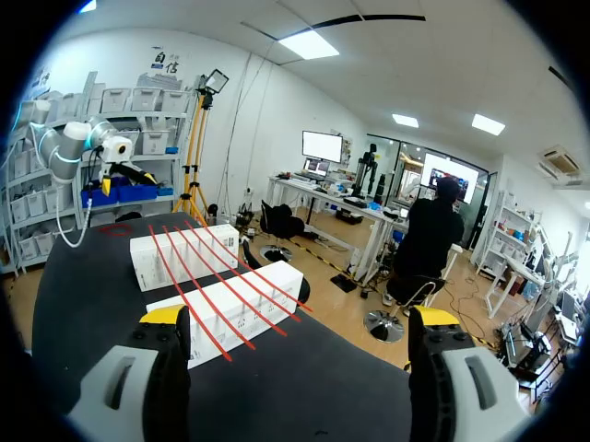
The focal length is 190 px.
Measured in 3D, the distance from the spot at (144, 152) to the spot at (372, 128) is 5987 mm.
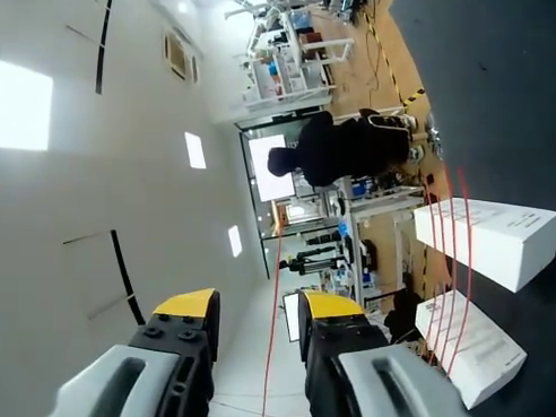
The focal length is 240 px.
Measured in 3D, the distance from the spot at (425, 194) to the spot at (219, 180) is 3831 mm.
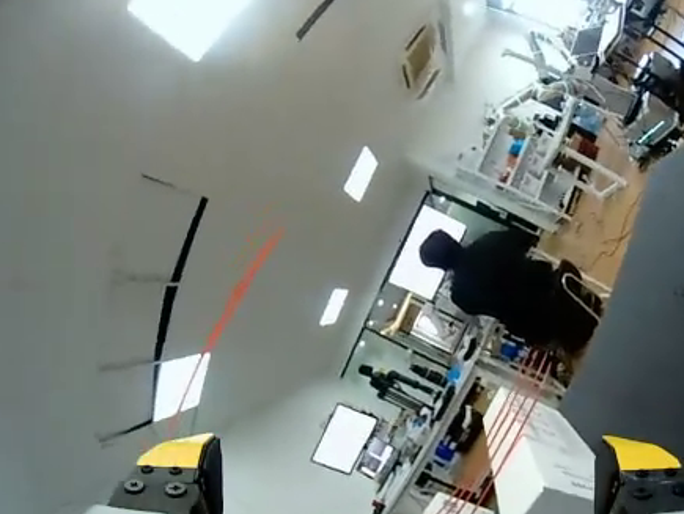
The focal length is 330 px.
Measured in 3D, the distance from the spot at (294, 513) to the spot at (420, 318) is 4273 mm.
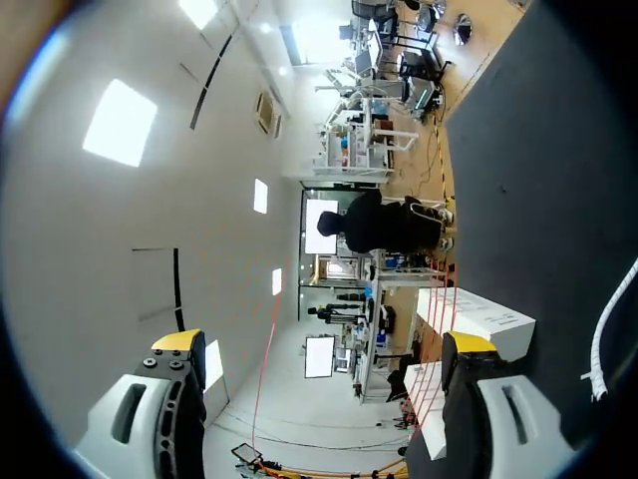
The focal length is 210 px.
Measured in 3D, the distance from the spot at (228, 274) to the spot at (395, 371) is 2461 mm.
